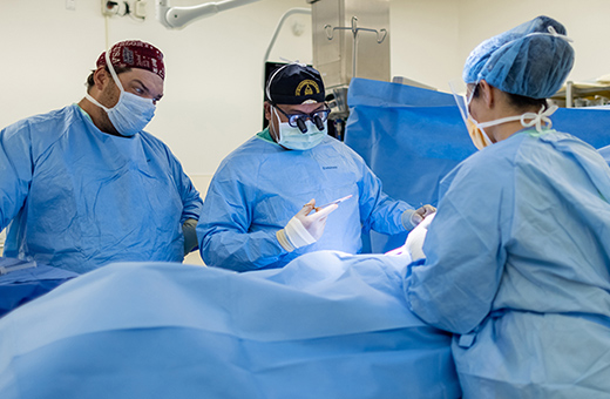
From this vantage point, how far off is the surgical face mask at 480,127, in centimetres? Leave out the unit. 187.4
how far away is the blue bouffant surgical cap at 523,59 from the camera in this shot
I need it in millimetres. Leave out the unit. 1771
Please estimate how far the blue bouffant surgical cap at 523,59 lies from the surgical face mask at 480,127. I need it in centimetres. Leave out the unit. 18.5
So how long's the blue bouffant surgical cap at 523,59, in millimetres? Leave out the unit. 240
